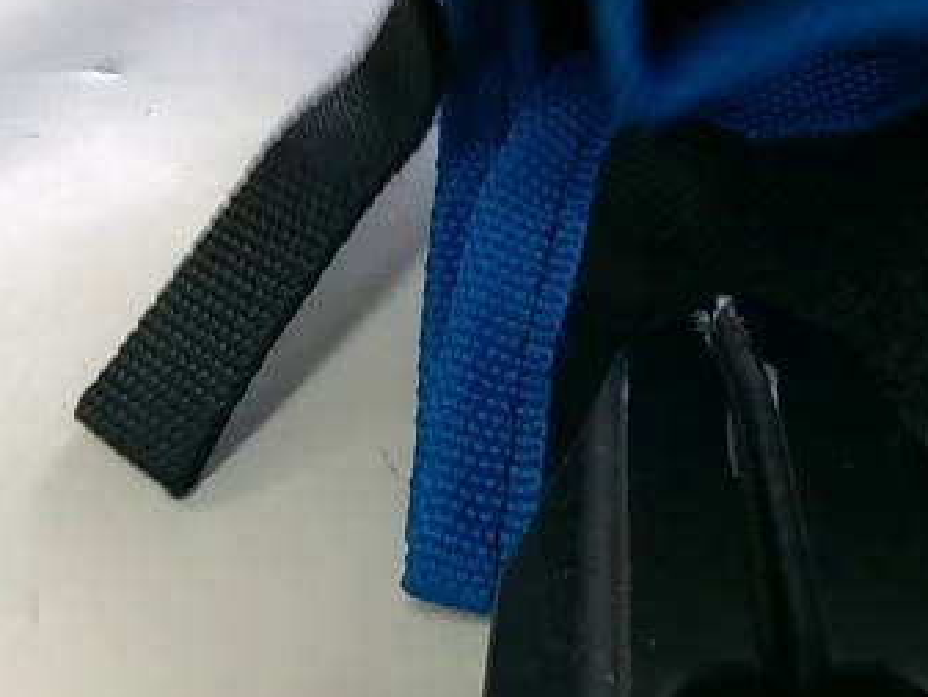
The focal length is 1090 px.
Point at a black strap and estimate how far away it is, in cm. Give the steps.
Position in the image: (161, 400)
Edges: (127, 456), (442, 31)
Size in pixels = sqrt((442 - 127)^2 + (456 - 31)^2) = 529 px
Real size: about 5.2 cm
Depth = focal length * real size / size in pixels = 1090 * 5.2 / 529 = 10.7 cm
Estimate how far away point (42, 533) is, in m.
0.09
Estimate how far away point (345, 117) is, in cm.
10.8
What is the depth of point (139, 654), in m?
0.09
